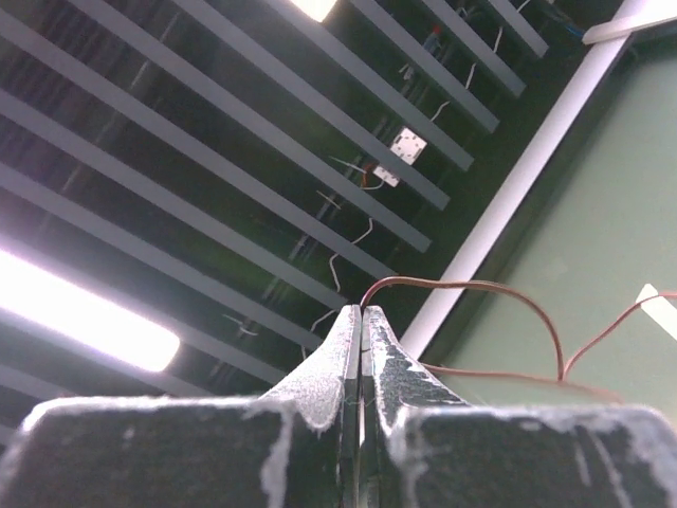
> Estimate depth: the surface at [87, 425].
0.03 meters
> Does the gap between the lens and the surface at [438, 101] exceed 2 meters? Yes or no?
no
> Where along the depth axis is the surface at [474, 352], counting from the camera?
1.34 meters
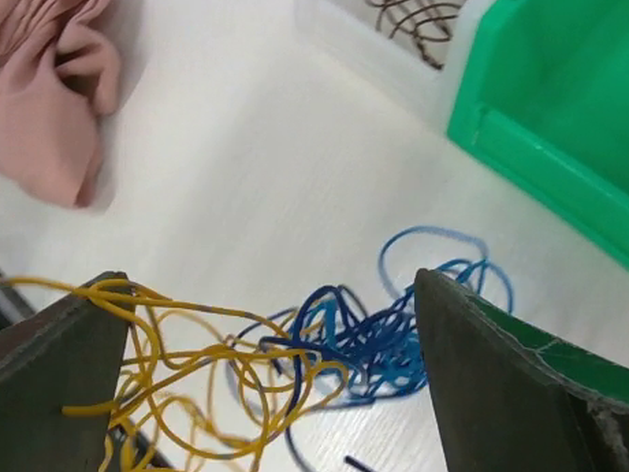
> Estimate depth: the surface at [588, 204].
0.25 meters
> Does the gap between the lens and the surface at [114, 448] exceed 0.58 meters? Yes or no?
no
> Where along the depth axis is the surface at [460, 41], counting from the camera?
0.26 meters
